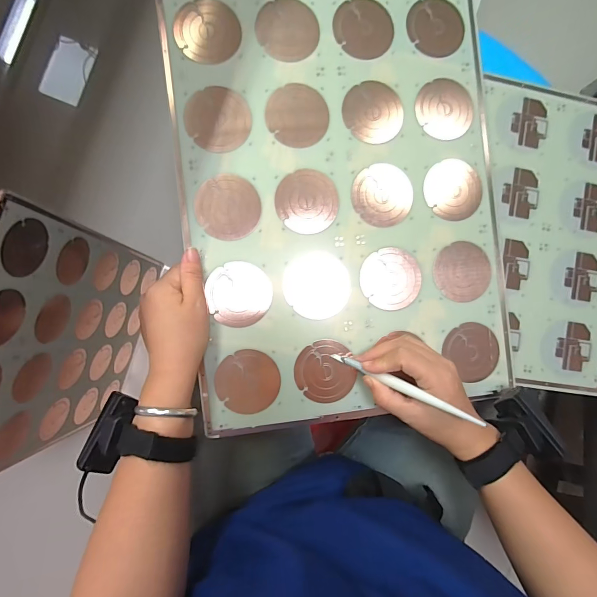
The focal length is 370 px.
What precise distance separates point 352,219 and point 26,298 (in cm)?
37.5

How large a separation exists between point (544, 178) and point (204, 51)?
38.1cm

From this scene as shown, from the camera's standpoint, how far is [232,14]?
381 mm

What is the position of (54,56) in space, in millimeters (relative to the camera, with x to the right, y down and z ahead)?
(-449, -446, 725)

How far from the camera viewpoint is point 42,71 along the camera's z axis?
2.370 ft

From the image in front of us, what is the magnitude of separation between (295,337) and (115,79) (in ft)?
2.42

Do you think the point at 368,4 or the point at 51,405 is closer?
the point at 368,4

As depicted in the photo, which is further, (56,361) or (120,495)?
(56,361)

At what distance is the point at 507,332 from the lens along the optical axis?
384 mm

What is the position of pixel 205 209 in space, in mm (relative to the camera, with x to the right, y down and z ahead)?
(-91, -87, 371)

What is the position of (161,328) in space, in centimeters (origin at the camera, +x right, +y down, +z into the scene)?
(-12.1, 2.7, 33.3)

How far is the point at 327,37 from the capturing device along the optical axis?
387 millimetres

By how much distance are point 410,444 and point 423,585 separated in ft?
0.72

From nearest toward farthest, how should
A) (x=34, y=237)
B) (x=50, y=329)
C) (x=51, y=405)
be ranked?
1. (x=34, y=237)
2. (x=50, y=329)
3. (x=51, y=405)

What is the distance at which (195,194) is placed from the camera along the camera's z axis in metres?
0.37

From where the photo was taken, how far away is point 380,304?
0.38m

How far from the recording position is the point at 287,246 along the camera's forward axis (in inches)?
14.78

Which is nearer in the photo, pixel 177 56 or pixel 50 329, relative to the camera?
pixel 177 56

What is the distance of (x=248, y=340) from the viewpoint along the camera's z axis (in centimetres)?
36.9

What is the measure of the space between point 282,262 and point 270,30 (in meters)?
0.23

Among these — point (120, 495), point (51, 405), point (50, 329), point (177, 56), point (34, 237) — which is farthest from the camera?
point (51, 405)

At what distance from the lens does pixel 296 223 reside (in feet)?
1.24

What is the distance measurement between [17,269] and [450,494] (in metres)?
0.55
